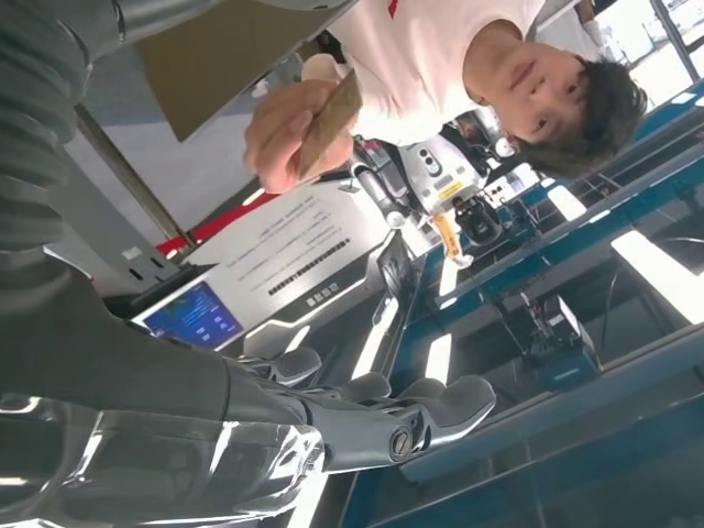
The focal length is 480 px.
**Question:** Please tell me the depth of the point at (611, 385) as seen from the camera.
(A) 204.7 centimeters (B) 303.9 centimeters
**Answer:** (A)

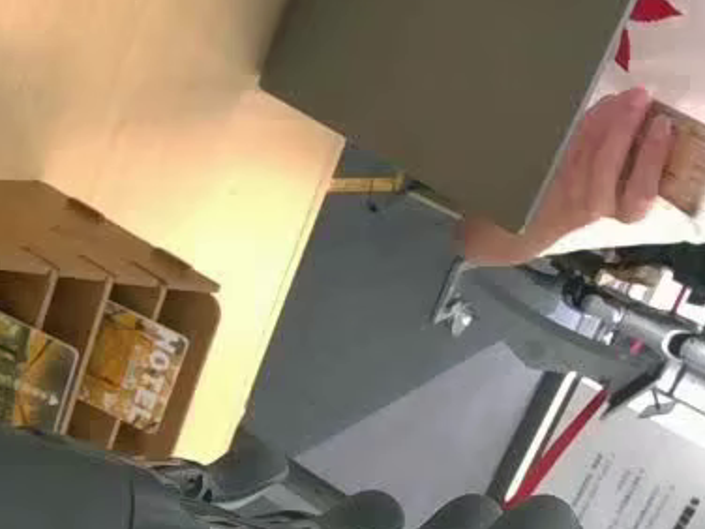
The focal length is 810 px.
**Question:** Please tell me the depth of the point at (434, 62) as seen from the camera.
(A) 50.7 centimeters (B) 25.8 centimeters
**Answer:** (A)

